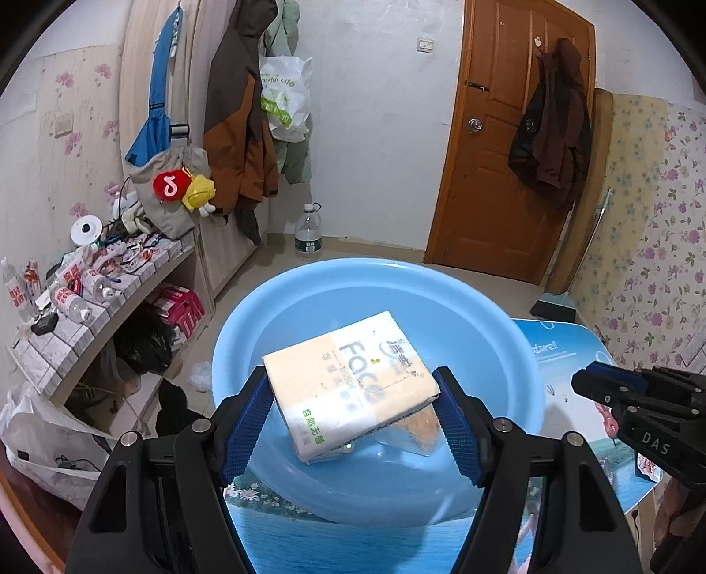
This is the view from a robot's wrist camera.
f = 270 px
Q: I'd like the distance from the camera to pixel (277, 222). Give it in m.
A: Somewhere near 1.65m.
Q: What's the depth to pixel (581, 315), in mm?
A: That's 1223mm.
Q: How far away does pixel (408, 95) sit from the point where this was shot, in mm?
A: Estimated at 1110mm.
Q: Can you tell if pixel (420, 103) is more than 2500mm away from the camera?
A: Nope
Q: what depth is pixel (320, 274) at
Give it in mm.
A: Roughly 285mm from the viewpoint.
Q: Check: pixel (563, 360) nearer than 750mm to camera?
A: Yep
